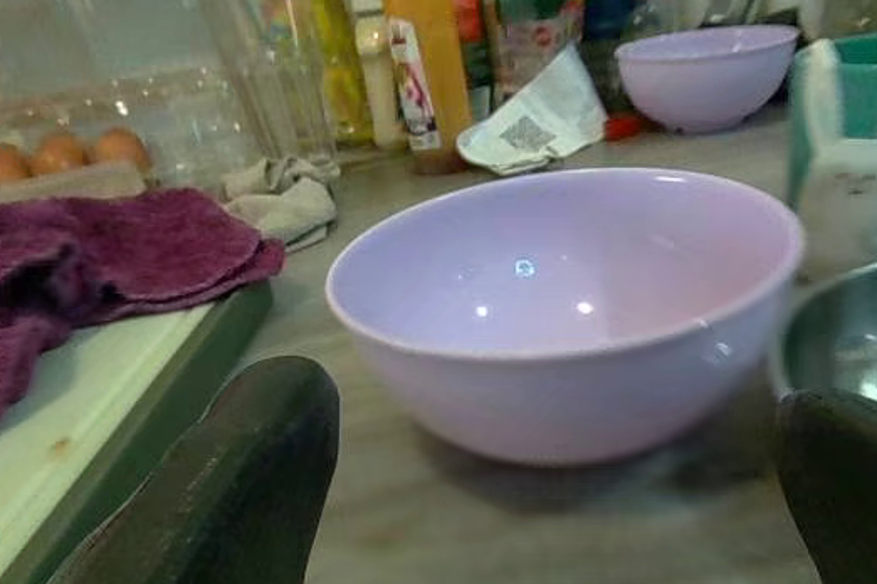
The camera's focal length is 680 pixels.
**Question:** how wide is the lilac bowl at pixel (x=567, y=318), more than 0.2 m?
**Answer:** No.

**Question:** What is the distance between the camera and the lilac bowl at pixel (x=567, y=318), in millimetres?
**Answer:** Somewhere near 268 mm.

